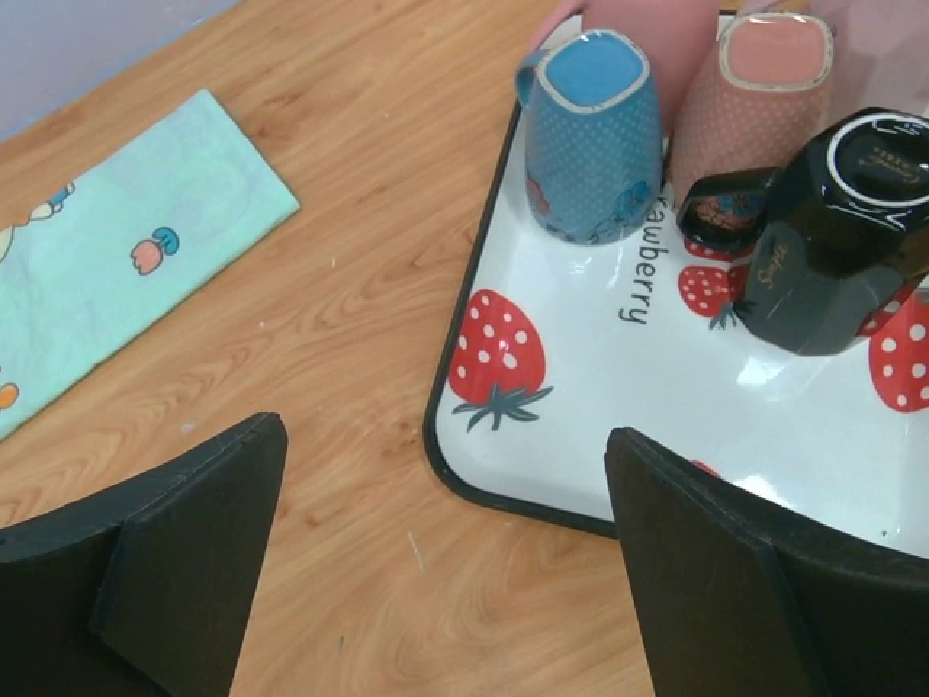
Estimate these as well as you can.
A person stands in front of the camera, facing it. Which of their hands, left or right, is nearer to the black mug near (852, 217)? Left.
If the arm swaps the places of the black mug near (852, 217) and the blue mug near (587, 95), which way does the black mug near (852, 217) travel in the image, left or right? Left.
